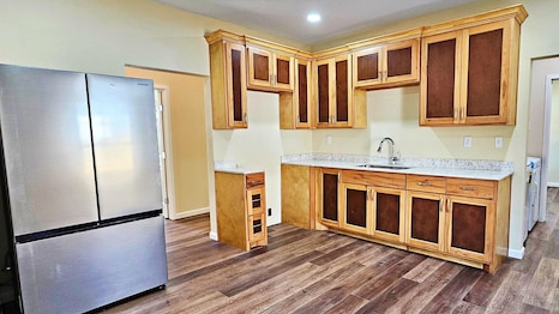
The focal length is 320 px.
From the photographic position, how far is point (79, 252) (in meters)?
2.47

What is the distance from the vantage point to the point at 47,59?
2955mm

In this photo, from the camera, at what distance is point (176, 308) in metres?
2.56

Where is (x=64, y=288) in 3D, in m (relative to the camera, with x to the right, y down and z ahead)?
(-1.50, 0.93, 2.42)

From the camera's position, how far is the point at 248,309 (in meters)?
2.46

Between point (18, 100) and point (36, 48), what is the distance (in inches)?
35.0

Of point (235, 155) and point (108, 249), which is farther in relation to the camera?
point (235, 155)

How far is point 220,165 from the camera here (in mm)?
4074

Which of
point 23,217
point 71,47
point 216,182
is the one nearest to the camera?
point 23,217

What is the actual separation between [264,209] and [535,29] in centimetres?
336

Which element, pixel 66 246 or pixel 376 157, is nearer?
pixel 66 246

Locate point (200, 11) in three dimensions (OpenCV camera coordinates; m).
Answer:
(-0.85, -1.62, 3.72)

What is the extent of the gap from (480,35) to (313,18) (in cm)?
185

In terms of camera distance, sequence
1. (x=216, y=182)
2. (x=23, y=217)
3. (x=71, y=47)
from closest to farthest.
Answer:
(x=23, y=217) < (x=71, y=47) < (x=216, y=182)

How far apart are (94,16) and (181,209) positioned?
9.96 feet

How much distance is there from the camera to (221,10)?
3669 mm

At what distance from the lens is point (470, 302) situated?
2.30 metres

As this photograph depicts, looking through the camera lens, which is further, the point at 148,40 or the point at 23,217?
the point at 148,40

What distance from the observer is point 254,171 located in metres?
3.69

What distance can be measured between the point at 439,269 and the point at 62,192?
323 centimetres

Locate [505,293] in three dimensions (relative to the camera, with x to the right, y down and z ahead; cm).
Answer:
(189, 114, 239)

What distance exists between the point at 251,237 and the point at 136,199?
1406 mm

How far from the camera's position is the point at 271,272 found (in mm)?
3082
